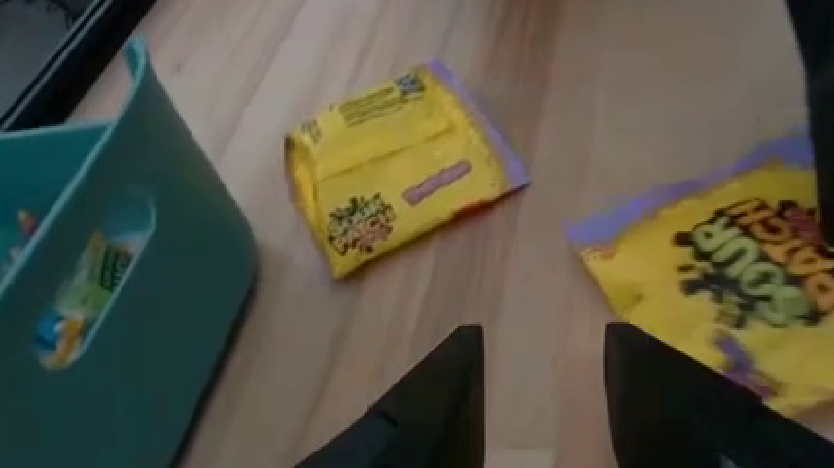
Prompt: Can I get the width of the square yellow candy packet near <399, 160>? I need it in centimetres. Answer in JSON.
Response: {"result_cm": 7.2}

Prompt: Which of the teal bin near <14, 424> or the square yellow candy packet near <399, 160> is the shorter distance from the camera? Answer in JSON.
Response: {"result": "teal bin"}

